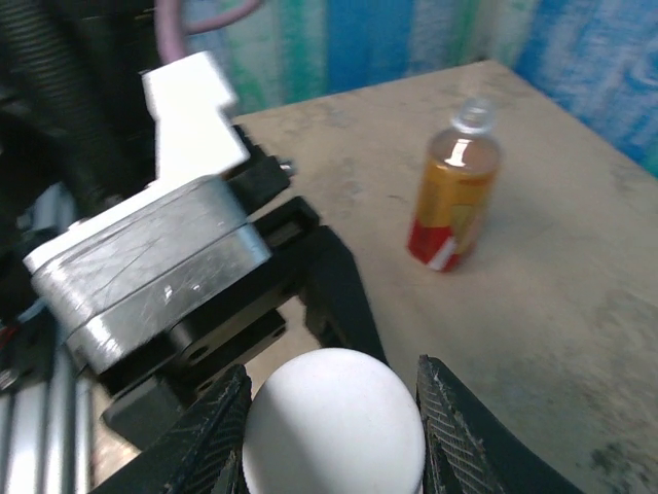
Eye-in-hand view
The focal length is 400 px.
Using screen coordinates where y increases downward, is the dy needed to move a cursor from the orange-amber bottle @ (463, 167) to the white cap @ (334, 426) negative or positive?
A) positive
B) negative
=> A
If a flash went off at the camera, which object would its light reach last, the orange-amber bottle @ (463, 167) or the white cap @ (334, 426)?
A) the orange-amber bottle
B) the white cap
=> A
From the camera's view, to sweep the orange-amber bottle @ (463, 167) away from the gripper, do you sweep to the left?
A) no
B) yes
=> A
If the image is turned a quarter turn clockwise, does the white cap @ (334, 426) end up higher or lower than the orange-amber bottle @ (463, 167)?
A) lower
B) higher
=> B
